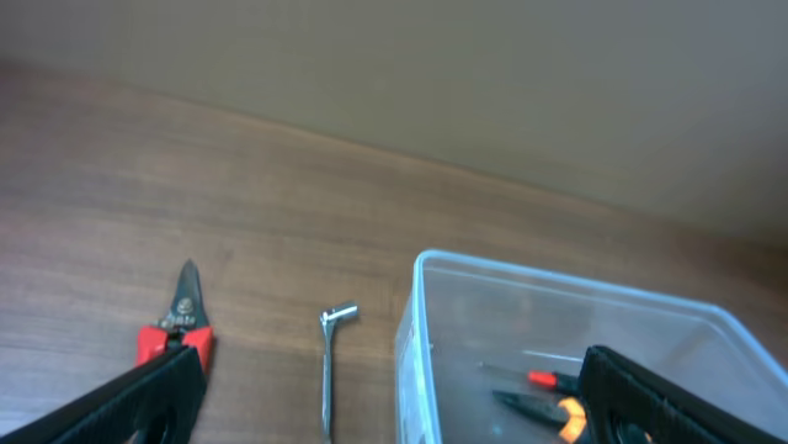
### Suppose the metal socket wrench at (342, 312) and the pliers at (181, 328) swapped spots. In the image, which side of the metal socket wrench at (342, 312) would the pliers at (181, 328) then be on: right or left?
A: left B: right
B

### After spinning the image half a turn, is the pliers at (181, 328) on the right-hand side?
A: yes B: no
A

